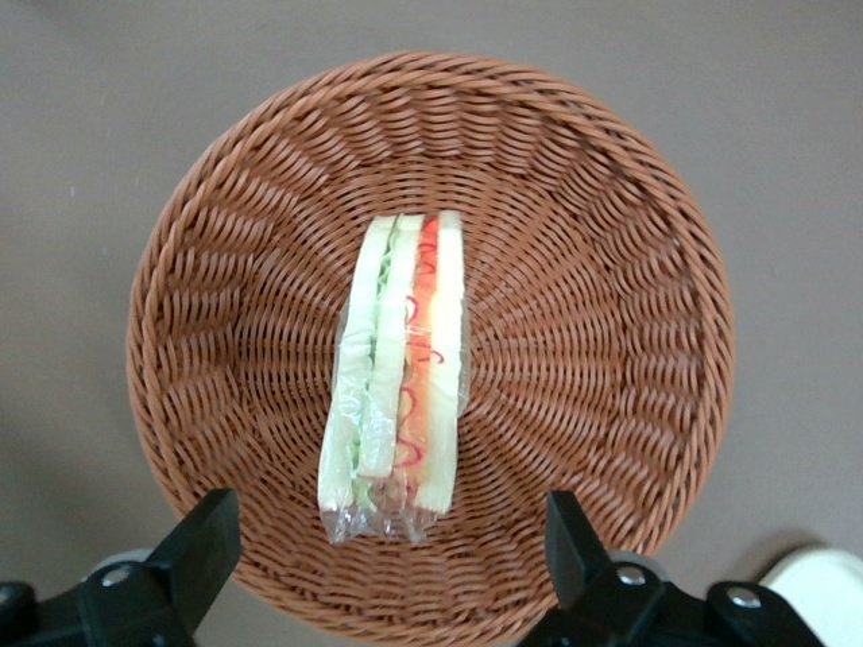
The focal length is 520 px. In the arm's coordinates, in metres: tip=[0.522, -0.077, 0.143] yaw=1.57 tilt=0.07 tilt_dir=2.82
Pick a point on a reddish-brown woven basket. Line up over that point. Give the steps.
Reddish-brown woven basket: at (600, 313)
Spot straight below the gripper: (399, 472)
Error right in the picture ≈ 0.109 m
Error up in the picture ≈ 0.047 m
Picture right, in the arm's axes = (cos(yaw), sin(yaw)) = (cos(1.57), sin(1.57)) = (0.001, 1.000)
Picture up, in the arm's axes = (-sin(yaw), cos(yaw)) = (-1.000, 0.001)
Move = error right × picture right + error up × picture up = 0.109 × (0.001, 1.000) + 0.047 × (-1.000, 0.001) = (-0.047, 0.109) m
Target = tip + move = (0.522, -0.077) + (-0.047, 0.109) = (0.475, 0.032) m
Distance to move = √((-0.047)² + 0.109²) = 0.119 m
Lined up before the move (within 0.02 m)? 0.119 ≥ 0.02, so no
